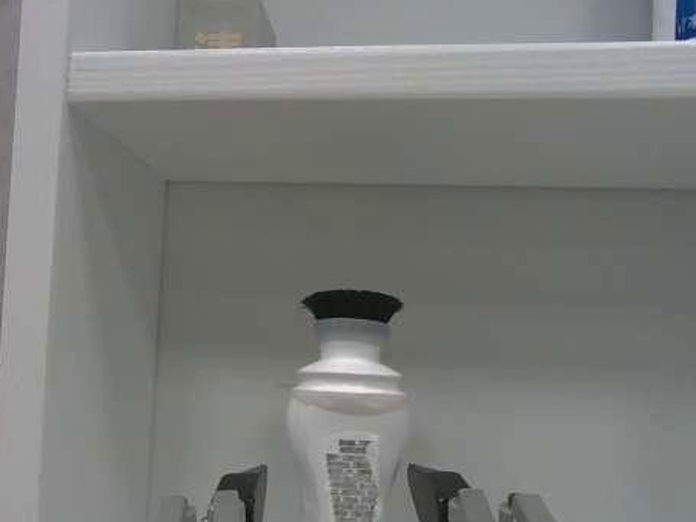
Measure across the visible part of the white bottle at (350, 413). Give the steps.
Physical size ≈ 3.9 cm
Edges: (288, 413), (406, 413)
Apparent size = 406 - 288 = 118 px
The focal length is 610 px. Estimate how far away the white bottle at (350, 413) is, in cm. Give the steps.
Depth = focal length × physical size / apparent size = 610 × 3.9 / 118 = 20.2 cm
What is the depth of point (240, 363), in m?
0.271
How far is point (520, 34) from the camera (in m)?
0.253
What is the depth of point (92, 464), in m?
0.219
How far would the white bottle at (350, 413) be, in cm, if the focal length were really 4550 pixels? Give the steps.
Depth = focal length × physical size / apparent size = 4550 × 3.9 / 118 = 150.4 cm
